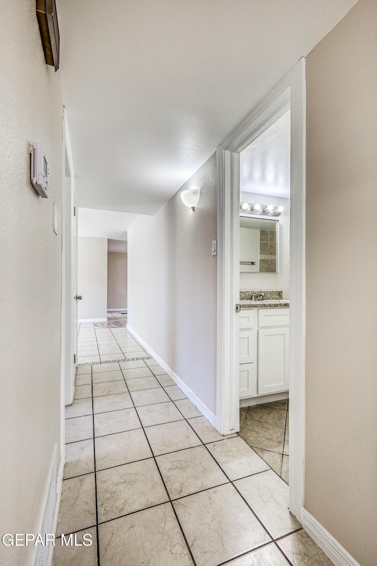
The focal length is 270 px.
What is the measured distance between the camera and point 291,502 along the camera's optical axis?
1271mm

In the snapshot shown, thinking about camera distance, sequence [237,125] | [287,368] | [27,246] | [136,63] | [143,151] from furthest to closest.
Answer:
[287,368] → [143,151] → [237,125] → [136,63] → [27,246]

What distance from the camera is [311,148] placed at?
3.82 feet

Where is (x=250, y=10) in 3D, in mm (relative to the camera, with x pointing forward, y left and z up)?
(1002, -230, 1017)

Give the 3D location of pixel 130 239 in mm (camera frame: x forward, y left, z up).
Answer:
(5891, 1276, 965)

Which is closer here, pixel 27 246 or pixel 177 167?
pixel 27 246

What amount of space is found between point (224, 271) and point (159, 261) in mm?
1781

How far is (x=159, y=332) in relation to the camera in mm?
3617

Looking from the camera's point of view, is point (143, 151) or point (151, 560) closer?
point (151, 560)

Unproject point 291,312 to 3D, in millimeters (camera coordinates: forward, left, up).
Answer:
(1275, -489, -139)

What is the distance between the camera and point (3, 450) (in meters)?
0.50

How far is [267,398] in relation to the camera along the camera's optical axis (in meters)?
2.50

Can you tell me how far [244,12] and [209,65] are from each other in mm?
274

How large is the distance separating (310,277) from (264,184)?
2.06 metres

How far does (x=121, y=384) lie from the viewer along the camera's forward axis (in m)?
2.88

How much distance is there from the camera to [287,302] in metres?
2.48

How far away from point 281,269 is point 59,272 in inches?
100

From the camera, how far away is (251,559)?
107cm

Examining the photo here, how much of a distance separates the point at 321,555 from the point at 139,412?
1.52m

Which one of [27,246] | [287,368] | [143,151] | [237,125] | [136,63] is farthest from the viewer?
[287,368]

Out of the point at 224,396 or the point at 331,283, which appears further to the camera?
the point at 224,396

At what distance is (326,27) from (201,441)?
2296mm

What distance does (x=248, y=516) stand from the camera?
1.26m
